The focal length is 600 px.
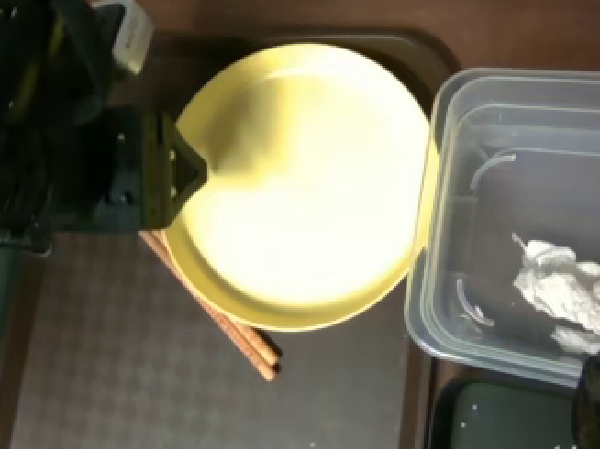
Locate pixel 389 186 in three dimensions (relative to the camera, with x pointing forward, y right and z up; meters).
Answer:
(0.379, 0.056, 0.025)

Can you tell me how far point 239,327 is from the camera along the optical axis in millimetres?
389

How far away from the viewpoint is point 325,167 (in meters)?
0.392

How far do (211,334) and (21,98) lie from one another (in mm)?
219

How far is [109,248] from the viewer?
0.427m

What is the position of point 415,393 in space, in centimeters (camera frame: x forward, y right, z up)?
(35.5, 6.7, -9.7)

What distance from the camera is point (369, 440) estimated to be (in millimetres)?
359

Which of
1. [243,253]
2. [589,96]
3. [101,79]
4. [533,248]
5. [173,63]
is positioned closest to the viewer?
[101,79]

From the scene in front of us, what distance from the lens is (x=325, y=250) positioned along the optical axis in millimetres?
384

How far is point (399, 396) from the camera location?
359 mm

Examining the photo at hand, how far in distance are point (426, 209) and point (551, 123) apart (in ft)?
0.412

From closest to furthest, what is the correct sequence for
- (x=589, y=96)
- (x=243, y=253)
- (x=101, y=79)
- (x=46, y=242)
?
(x=101, y=79)
(x=589, y=96)
(x=46, y=242)
(x=243, y=253)

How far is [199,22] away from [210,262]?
0.594 ft

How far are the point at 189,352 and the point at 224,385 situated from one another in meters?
0.032

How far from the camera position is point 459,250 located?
1.179 ft

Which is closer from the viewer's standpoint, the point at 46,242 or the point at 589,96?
the point at 589,96

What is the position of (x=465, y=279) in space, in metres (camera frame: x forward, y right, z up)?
(0.357, 0.097, -0.032)

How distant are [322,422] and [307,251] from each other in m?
0.104

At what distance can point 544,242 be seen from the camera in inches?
13.70

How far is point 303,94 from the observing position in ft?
1.324

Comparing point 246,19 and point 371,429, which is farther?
point 246,19

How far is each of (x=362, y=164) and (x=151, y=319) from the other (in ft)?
0.585

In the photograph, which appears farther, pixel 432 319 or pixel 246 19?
pixel 246 19
